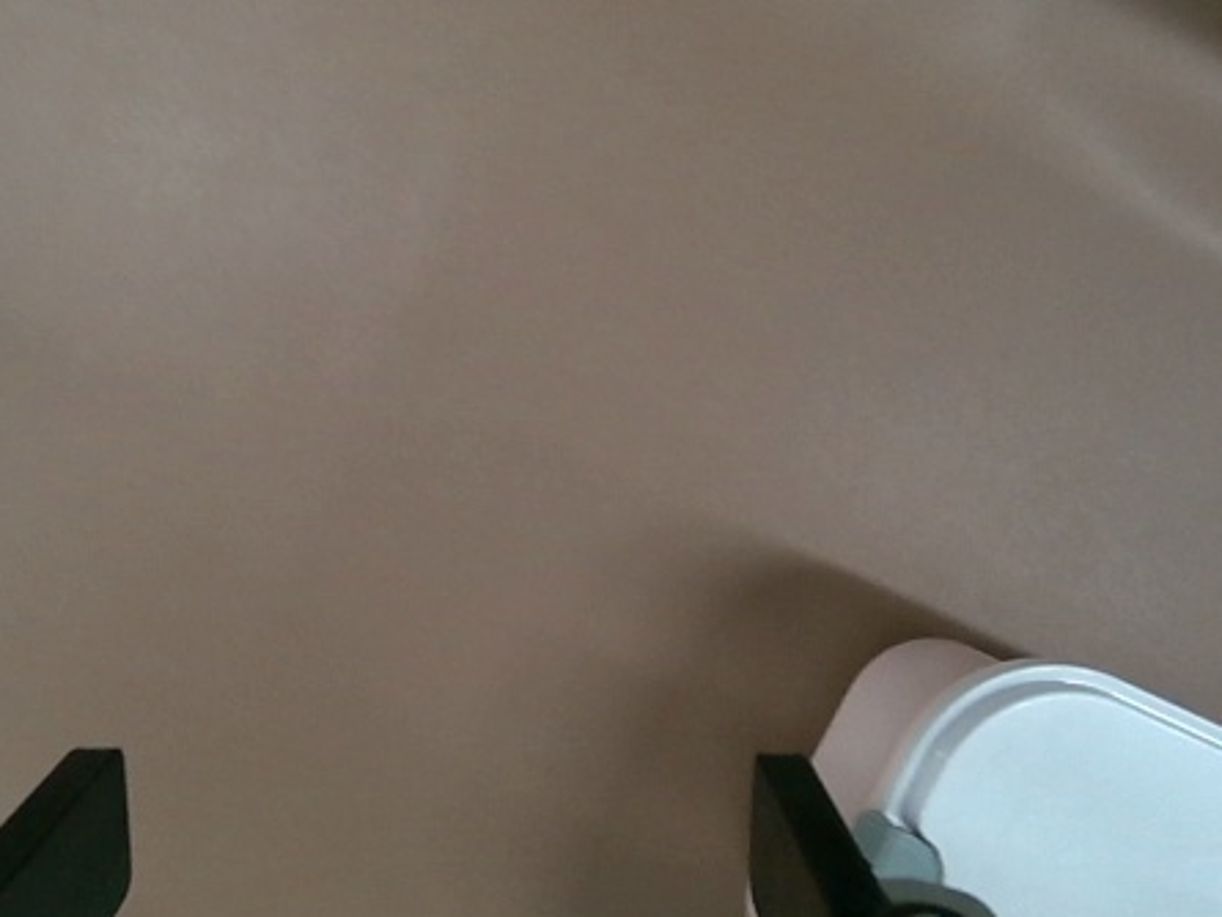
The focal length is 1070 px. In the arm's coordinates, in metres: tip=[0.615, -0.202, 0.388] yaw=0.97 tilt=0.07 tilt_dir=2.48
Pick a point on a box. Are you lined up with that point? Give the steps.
Box: at (1072, 797)
Spot straight below the gripper: (485, 513)
Error right in the image: about 0.226 m
Error up in the image: about -0.095 m
Image right, in the arm's axes = (cos(yaw), sin(yaw)) = (cos(0.97), sin(0.97)) = (0.565, 0.825)
Image up, in the arm's axes = (-sin(yaw), cos(yaw)) = (-0.825, 0.565)
Move = error right * image right + error up * image up = 0.226 * (0.565, 0.825) + (-0.095) * (-0.825, 0.565) = (0.206, 0.133) m
Goal = tip + move = (0.615, -0.202) + (0.206, 0.133) = (0.821, -0.069) m
Distance to move = sqrt(0.206^2 + 0.133^2) = 0.245 m
Lined up (within 0.02 m)? 0.245 >= 0.02, so no
